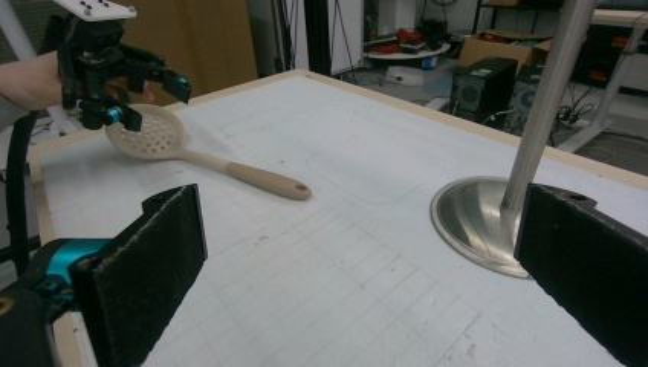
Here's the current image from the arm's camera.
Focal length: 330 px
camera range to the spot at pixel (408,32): 2941mm
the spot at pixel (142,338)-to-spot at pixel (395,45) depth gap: 2884mm
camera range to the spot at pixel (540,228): 85mm
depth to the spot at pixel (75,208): 387mm
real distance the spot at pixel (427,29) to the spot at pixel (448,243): 3343mm
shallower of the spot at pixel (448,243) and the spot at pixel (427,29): the spot at pixel (448,243)
